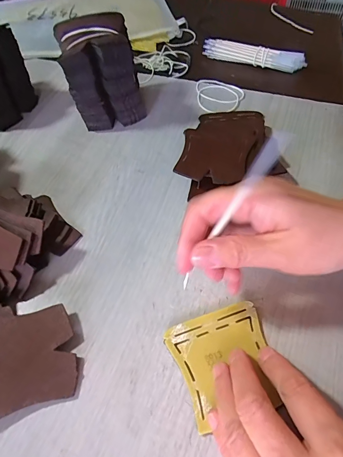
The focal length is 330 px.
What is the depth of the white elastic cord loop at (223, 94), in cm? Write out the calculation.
Edges: (196, 96), (244, 96)
True span ≈ 6.3 cm
Span in pixels = 244 − 196 = 48 px
Distance = focal length × true span / span in pixels = 330 × 6.3 / 48 = 43.3 cm
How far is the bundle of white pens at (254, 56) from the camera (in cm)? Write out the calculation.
Edges: (202, 47), (307, 64)
True span ≈ 15.0 cm
Span in pixels = √((307 − 202)² + (64 − 47)²) = 106 px
Distance = focal length × true span / span in pixels = 330 × 15.0 / 106 = 46.7 cm
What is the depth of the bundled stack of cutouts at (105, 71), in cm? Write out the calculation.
Edges: (84, 15), (110, 129)
True span ≈ 13.7 cm
Span in pixels = √((110 − 84)² + (129 − 15)²) = 117 px
Distance = focal length × true span / span in pixels = 330 × 13.7 / 117 = 38.6 cm
